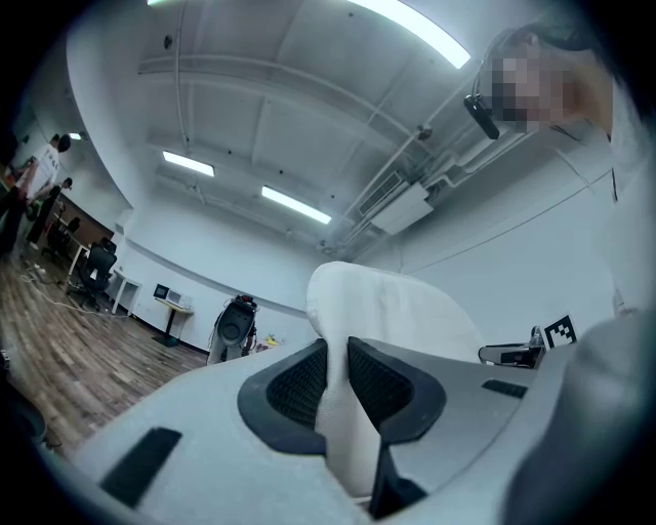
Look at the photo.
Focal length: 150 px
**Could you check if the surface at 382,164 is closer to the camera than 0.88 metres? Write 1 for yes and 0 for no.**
0

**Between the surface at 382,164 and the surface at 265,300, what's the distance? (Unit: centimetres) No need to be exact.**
Estimated: 330 centimetres.

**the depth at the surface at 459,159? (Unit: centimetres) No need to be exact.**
122 centimetres.

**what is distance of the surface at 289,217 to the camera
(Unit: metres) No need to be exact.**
It's roughly 3.33 metres from the lens.

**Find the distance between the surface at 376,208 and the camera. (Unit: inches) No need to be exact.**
Depth: 88 inches.

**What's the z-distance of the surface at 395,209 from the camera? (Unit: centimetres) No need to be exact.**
It's 210 centimetres away.

